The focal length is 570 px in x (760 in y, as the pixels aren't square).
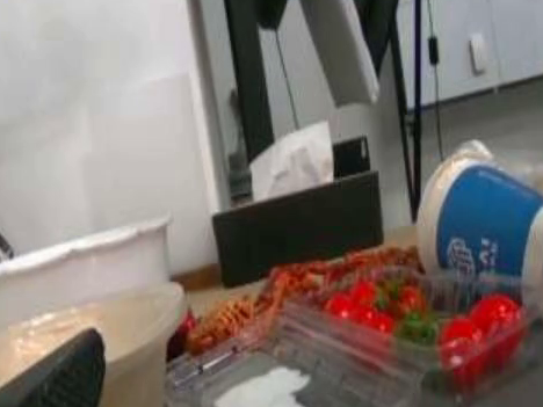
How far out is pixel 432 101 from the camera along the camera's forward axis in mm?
2609

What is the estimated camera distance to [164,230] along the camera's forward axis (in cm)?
54.7

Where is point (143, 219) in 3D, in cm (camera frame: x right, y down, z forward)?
(-17.8, 1.9, 80.5)

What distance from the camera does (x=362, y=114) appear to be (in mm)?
2843

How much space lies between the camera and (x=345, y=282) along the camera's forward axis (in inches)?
18.50

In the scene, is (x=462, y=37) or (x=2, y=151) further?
(x=462, y=37)

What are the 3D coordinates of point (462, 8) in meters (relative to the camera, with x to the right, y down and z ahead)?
(0.870, -0.655, 2.606)

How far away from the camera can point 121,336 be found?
373mm

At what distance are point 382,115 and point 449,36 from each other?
0.424 m

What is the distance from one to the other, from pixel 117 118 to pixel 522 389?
0.634m

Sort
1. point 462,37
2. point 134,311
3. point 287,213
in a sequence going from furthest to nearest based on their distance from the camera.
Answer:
point 462,37, point 287,213, point 134,311

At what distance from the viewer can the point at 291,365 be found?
0.370m

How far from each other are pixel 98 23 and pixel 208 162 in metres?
0.212

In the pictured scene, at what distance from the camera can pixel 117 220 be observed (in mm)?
807

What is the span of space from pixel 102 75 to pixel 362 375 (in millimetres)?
631

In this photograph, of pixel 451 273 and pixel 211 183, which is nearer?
pixel 451 273

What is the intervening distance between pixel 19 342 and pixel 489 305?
0.307 meters

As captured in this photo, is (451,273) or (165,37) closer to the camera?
(451,273)

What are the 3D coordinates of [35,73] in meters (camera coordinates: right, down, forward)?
(-0.331, -0.136, 0.825)

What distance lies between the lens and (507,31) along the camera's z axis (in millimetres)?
2621

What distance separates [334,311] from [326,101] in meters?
2.437

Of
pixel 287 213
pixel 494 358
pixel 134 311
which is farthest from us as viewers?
pixel 287 213

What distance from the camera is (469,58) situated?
261.8 centimetres
